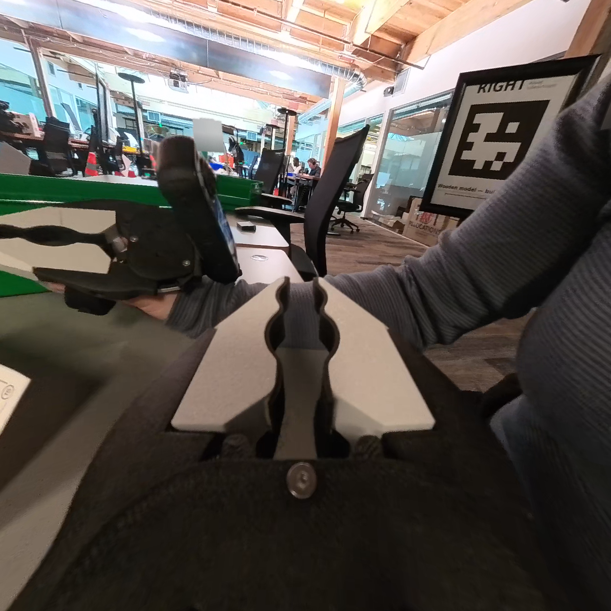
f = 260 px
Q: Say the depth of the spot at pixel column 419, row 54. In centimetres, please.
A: 448.8 centimetres
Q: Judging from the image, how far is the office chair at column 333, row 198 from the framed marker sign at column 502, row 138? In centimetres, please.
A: 50.9 centimetres
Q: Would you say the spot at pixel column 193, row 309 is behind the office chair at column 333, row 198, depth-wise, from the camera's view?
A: no
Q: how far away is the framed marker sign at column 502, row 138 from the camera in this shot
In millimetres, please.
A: 589 millimetres
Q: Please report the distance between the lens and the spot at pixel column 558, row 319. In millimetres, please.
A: 178 millimetres
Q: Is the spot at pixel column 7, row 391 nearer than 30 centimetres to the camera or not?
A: yes
